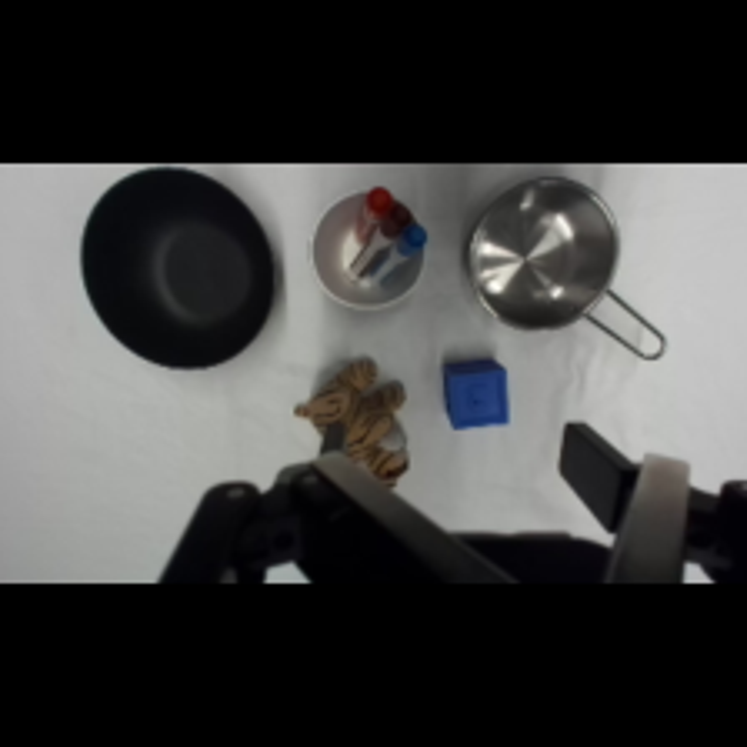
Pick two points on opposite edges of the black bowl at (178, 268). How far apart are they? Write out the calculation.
Actual size ≈ 17.5 cm
Edges: (85, 270), (271, 270)
Size in the image = 271 - 85 = 186 px
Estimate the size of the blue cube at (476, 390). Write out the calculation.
Actual size ≈ 6.0 cm
Edges: (474, 365), (480, 425)
Size in the image = √((480 - 474)² + (425 - 365)²) = 60 px
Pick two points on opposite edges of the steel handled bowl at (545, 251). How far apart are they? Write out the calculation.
Actual size ≈ 12.3 cm
Edges: (561, 324), (593, 191)
Size in the image = √((593 - 561)² + (324 - 191)²) = 137 px
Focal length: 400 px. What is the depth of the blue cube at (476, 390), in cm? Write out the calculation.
Distance = focal length × actual size / size in the image = 400 × 6.0 / 60 = 40.0 cm
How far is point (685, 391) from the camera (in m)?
0.45
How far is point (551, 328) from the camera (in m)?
0.39
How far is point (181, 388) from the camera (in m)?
0.46
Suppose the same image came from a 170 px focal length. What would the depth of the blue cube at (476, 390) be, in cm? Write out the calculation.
Distance = focal length × actual size / size in the image = 170 × 6.0 / 60 = 17.0 cm
